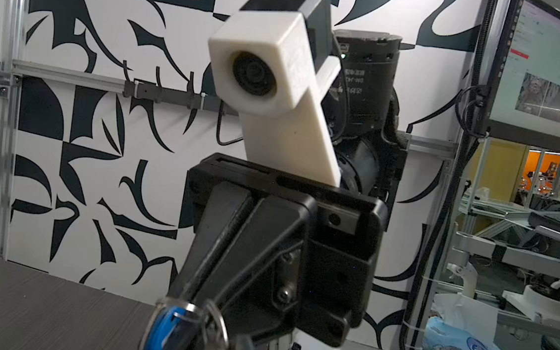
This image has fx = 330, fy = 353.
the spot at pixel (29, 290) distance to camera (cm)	65.0
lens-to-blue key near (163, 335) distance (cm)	11.0
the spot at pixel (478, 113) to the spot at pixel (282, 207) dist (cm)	55.3
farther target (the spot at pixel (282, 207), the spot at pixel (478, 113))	spot at pixel (478, 113)
